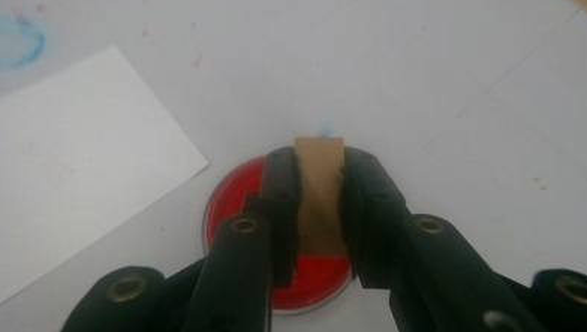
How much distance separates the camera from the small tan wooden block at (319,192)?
10.0 cm

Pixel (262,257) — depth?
6.3 cm

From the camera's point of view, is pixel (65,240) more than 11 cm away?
Yes

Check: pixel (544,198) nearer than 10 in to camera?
Yes

